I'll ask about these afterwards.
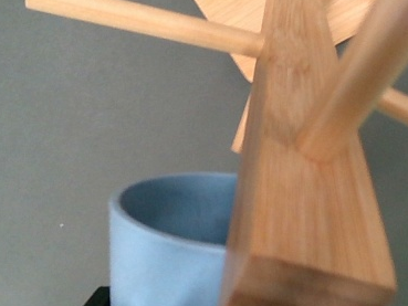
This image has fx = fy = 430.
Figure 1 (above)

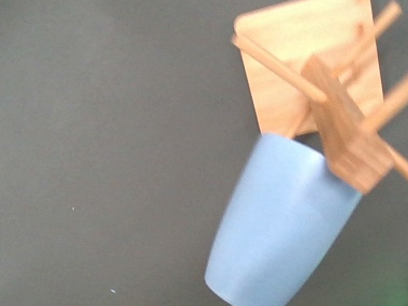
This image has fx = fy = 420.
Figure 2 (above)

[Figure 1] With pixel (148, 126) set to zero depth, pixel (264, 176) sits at -0.384 m.
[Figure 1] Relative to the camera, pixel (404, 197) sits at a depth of 0.459 m.
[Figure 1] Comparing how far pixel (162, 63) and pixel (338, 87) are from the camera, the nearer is pixel (338, 87).
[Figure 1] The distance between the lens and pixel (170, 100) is 0.442 m.
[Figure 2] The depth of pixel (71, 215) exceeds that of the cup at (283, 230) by 0.427 m.
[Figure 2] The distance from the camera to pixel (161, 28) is 0.549 m.
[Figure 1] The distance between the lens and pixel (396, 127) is 0.417 m.
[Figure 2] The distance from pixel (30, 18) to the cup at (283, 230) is 0.488 m.
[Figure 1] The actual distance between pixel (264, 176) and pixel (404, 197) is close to 0.437 m.
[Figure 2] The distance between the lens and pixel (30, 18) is 0.574 m.
